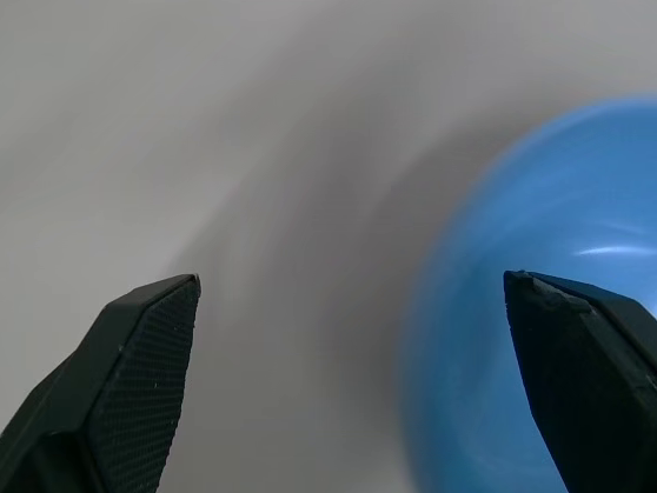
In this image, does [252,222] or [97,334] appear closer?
[97,334]

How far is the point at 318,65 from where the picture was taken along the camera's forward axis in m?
0.169

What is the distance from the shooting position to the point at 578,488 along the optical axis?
0.075 metres

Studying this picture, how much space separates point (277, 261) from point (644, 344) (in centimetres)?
10.3

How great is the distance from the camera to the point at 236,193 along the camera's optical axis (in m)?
0.154

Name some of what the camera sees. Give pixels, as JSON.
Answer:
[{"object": "bowl", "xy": [484, 320]}]

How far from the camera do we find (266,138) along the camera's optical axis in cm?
16.0

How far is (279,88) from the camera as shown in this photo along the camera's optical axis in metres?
0.165

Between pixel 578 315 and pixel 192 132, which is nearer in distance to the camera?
pixel 578 315

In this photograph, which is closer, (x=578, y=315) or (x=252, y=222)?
(x=578, y=315)

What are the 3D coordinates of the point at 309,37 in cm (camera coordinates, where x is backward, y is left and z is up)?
(-17.1, 0.7, 7.8)

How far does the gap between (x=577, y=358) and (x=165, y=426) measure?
0.070 m

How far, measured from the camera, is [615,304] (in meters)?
0.075

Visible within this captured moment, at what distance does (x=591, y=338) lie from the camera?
7.1 centimetres

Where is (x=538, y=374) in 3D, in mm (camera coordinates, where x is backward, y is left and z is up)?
(-87, -39, -24)

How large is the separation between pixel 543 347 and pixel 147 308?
0.070 metres

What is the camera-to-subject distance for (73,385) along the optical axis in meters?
0.061

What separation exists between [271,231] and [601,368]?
0.343ft
